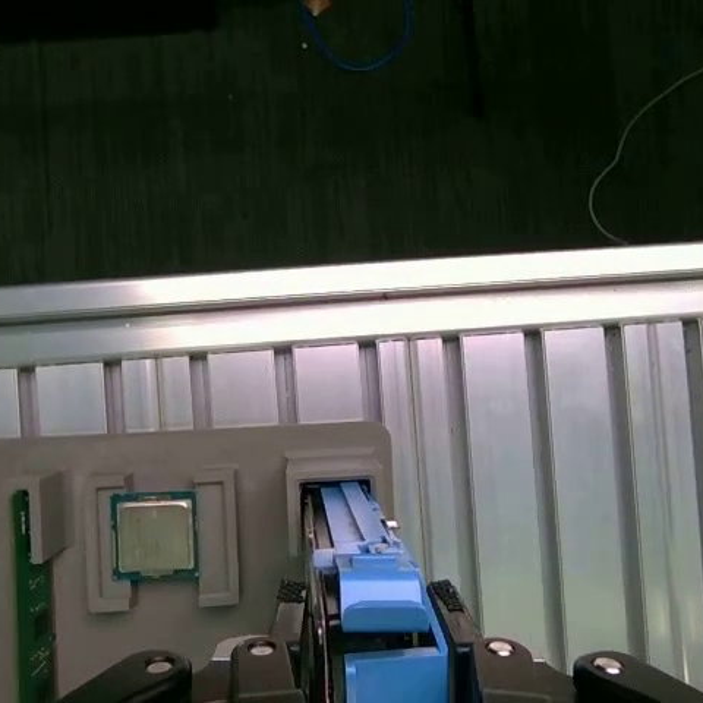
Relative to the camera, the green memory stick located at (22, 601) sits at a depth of 23.2 cm.
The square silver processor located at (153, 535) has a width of 3.5 cm.
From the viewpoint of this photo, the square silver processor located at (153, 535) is 24.6 cm away.
